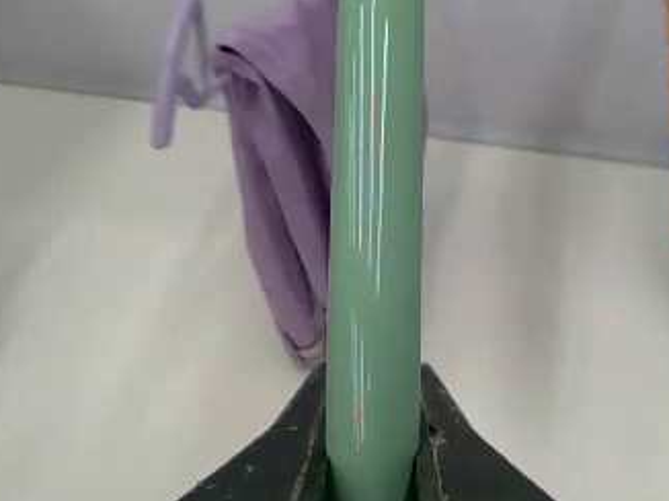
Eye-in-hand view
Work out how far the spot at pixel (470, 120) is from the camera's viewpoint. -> Roughly 0.97 metres.
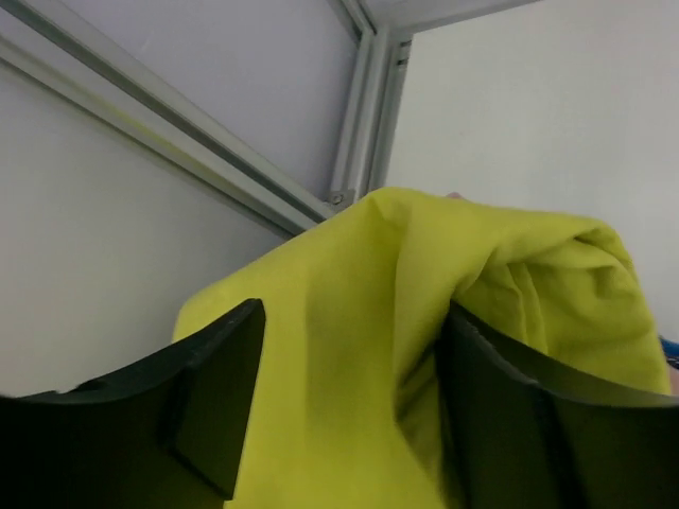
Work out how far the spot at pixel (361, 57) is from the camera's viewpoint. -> Roughly 0.54 metres.
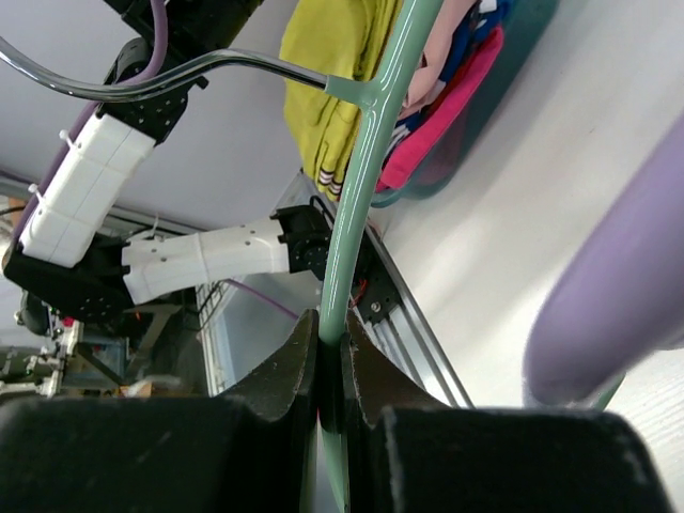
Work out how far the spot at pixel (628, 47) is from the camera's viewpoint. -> Roughly 0.40 metres.
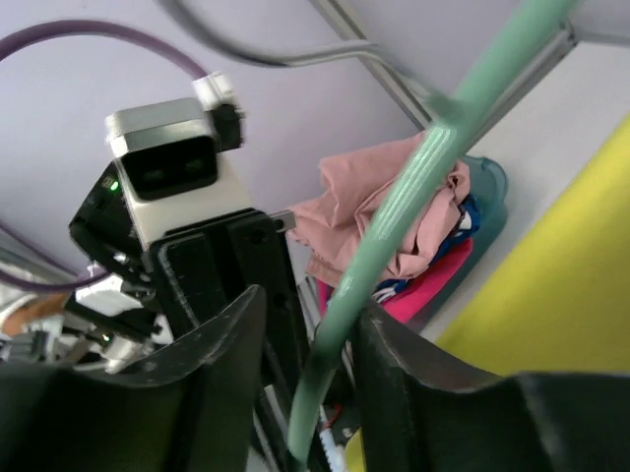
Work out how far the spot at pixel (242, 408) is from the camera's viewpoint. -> Roughly 0.10 metres.
